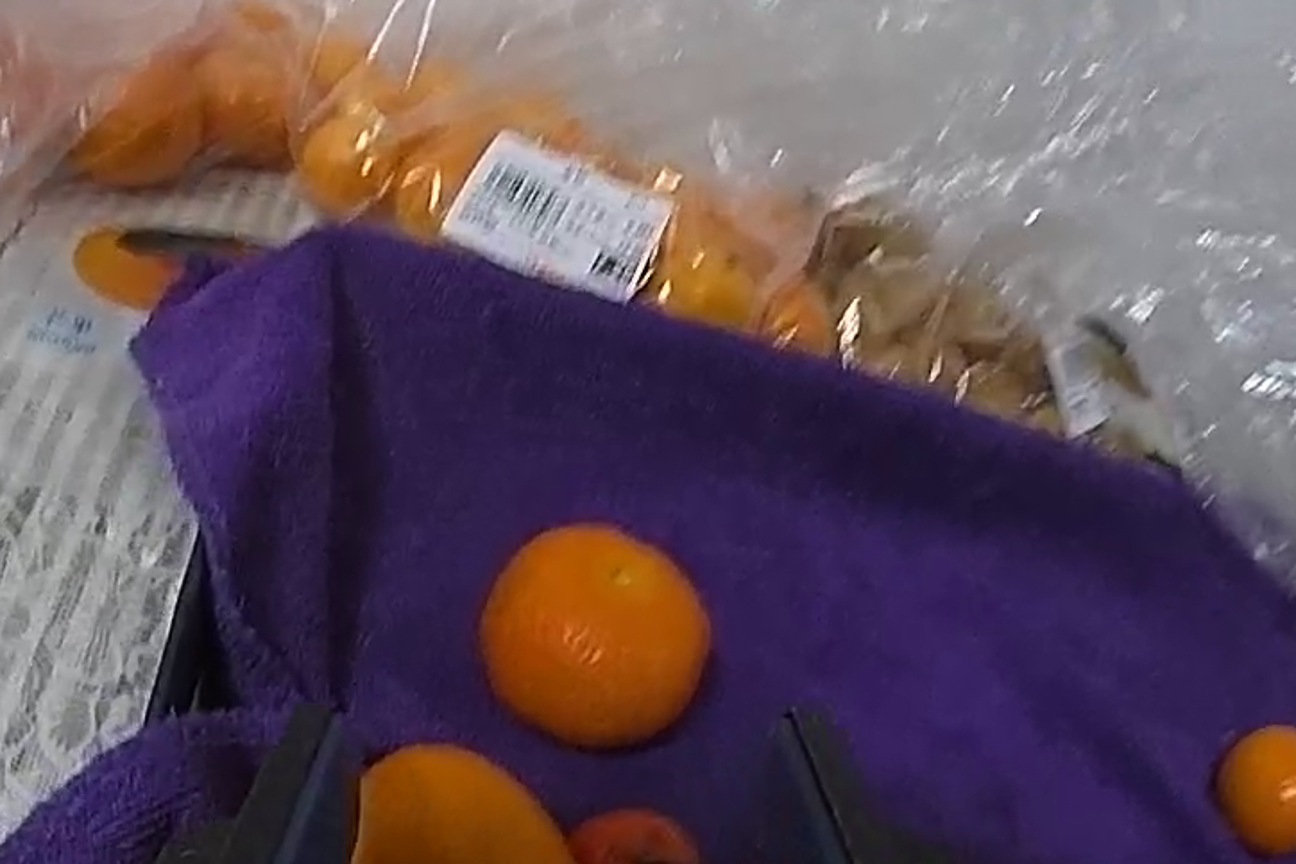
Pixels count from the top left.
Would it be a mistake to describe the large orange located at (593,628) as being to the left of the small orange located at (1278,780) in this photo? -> no
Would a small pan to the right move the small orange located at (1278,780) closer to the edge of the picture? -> no
